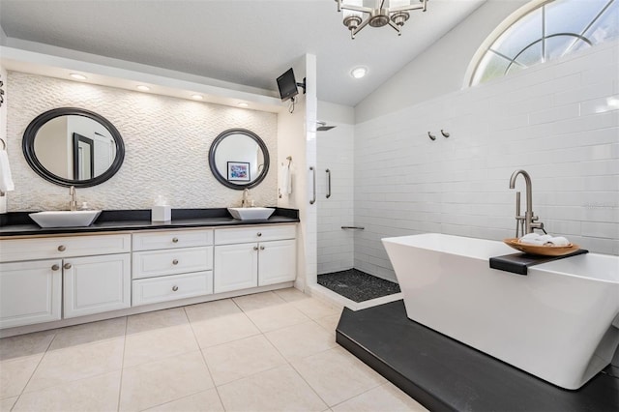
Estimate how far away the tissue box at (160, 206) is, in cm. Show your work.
Edges: (161, 194), (161, 222)
Physical span ~ 28.8 cm
Span in pixels = 222 - 194 = 28 px
Focal length ~ 290 px
Depth = focal length * physical span / span in pixels = 290 * 28.8 / 28 = 298.3 cm
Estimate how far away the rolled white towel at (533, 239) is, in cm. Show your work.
Edges: (519, 238), (550, 241)
Physical span ~ 19.6 cm
Span in pixels = sqrt((550 - 519)**2 + (241 - 238)**2) = 31 px
Depth = focal length * physical span / span in pixels = 290 * 19.6 / 31 = 183.4 cm
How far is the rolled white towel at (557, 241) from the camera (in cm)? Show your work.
Edges: (547, 242), (570, 242)
Physical span ~ 14.1 cm
Span in pixels = 570 - 547 = 23 px
Depth = focal length * physical span / span in pixels = 290 * 14.1 / 23 = 177.8 cm
